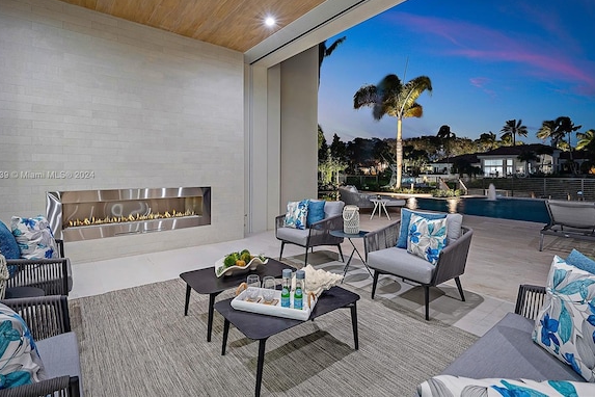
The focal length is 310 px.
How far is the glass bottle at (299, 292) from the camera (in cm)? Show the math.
Edge pixels: (301, 269), (298, 309)
Actual size ≈ 23.9 cm
Apparent size = √((301 − 298)² + (309 − 269)²) = 40 px
Depth = focal length × actual size / apparent size = 310 × 23.9 / 40 = 185.2 cm
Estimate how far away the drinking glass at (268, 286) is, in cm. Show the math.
Edge pixels: (269, 276), (268, 303)
Actual size ≈ 19.0 cm
Apparent size = √((269 − 268)² + (303 − 276)²) = 27 px
Depth = focal length × actual size / apparent size = 310 × 19.0 / 27 = 218.1 cm
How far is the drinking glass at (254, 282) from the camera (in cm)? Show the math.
Edge pixels: (253, 273), (253, 287)
Actual size ≈ 9.4 cm
Apparent size = 287 − 273 = 14 px
Depth = focal length × actual size / apparent size = 310 × 9.4 / 14 = 208.1 cm
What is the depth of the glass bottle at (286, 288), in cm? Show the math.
Edge pixels: (287, 268), (285, 307)
Actual size ≈ 23.8 cm
Apparent size = √((287 − 285)² + (307 − 268)²) = 39 px
Depth = focal length × actual size / apparent size = 310 × 23.8 / 39 = 189.2 cm
